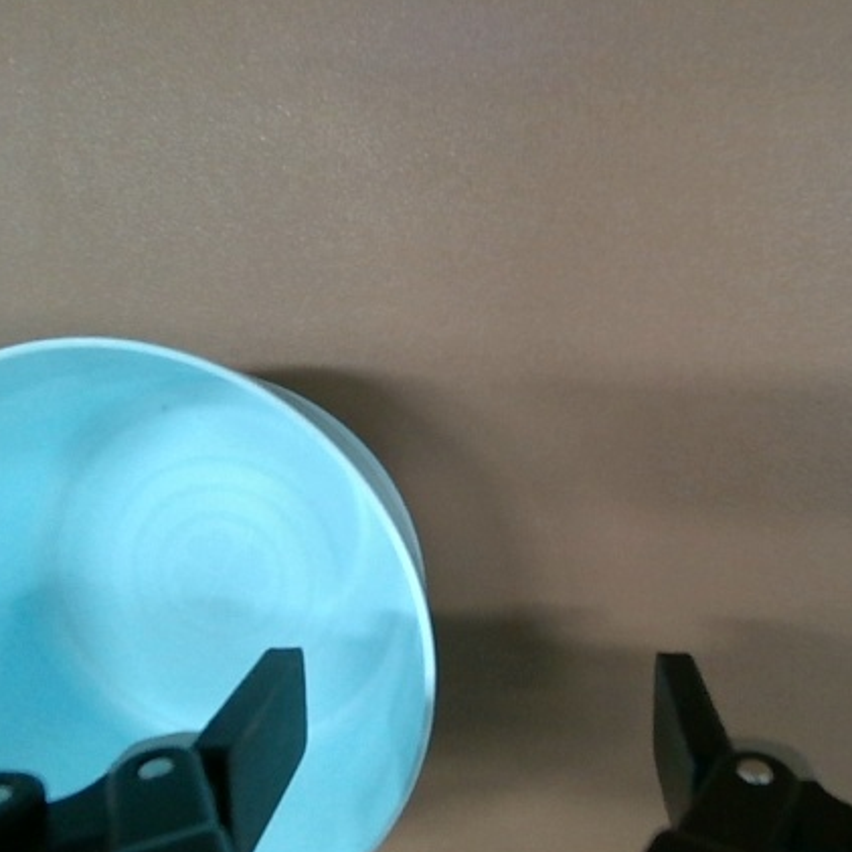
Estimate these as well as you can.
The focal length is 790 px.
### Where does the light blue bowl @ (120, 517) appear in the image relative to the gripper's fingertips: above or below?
above

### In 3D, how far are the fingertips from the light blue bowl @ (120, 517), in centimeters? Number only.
9.4

